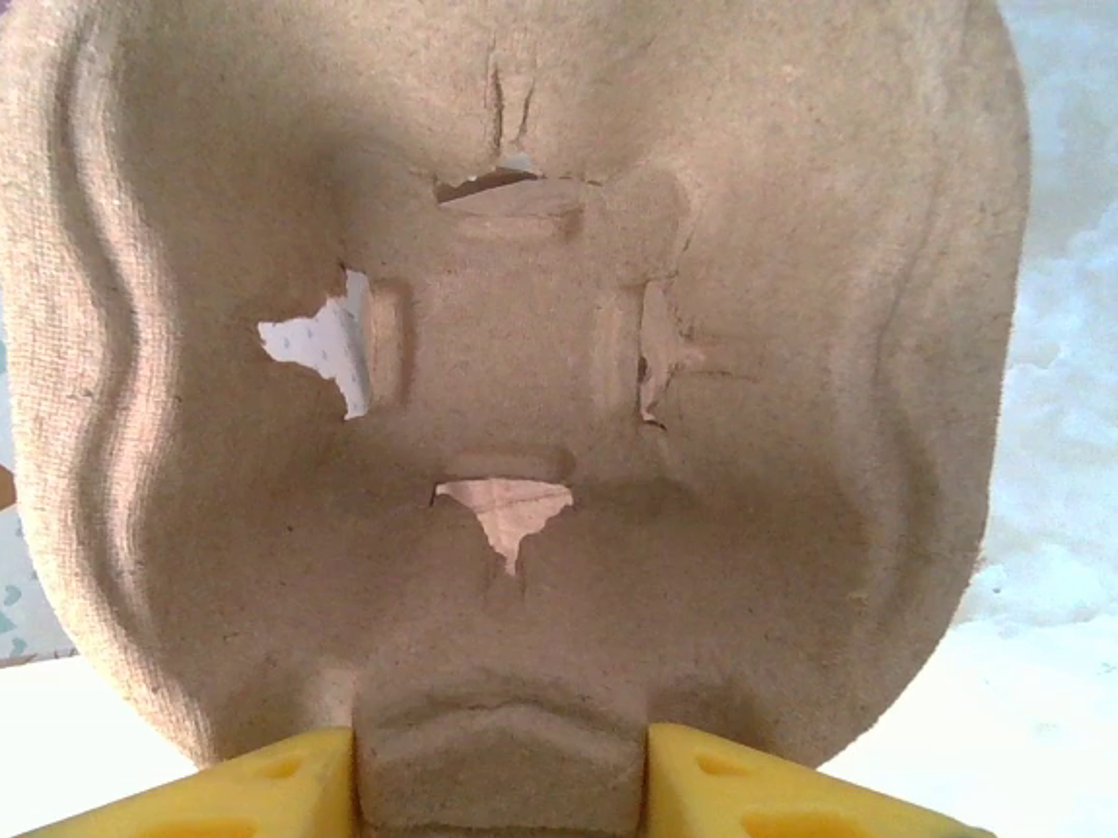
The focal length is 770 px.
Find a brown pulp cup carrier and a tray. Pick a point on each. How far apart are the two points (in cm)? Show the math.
Brown pulp cup carrier: at (749, 389), depth ≈ 9.8 cm
Tray: at (496, 389), depth ≈ 12.0 cm
Gap in the image plane ≈ 3.2 cm
Depth gap = 12.0 - 9.8 = 2.2 cm
Total distance = √(gap in the image plane² + depth gap²) = √(3.2² + 2.2²) = 3.9 cm
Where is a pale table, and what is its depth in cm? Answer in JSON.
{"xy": [1070, 487], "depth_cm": 27.9}
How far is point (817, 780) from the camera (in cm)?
7.5
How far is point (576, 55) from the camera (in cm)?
8.8
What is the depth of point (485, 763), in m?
0.084
